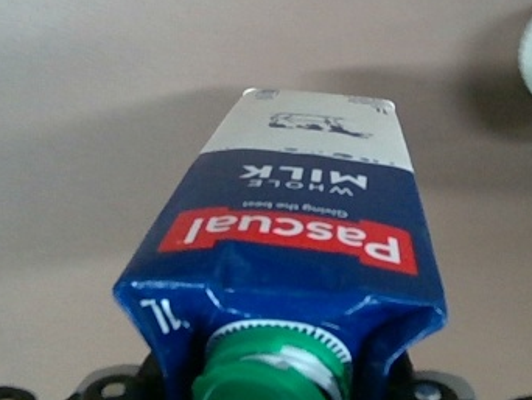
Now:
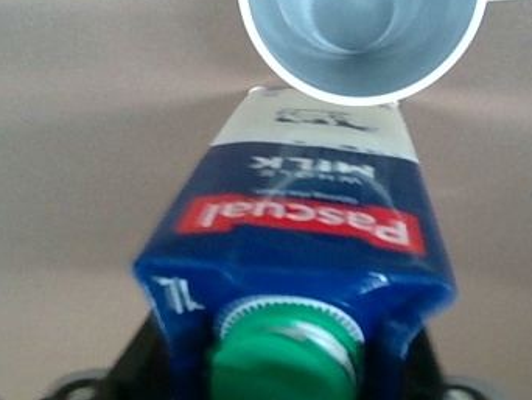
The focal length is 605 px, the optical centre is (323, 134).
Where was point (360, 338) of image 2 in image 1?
moved
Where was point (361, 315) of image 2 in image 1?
moved
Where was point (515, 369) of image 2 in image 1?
out of view
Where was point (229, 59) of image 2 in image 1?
[492, 130]
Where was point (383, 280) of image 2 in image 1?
moved
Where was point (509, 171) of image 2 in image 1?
out of view
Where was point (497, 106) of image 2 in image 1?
out of view
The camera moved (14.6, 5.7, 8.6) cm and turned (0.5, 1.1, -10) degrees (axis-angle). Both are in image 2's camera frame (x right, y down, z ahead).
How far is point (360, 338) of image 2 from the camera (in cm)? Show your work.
Same point in image 1: it moved, so can't triangulate
Depth by eye: about 12.0 cm
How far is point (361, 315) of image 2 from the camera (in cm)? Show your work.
Same point in image 1: it moved, so can't triangulate
Depth by eye: about 11.9 cm
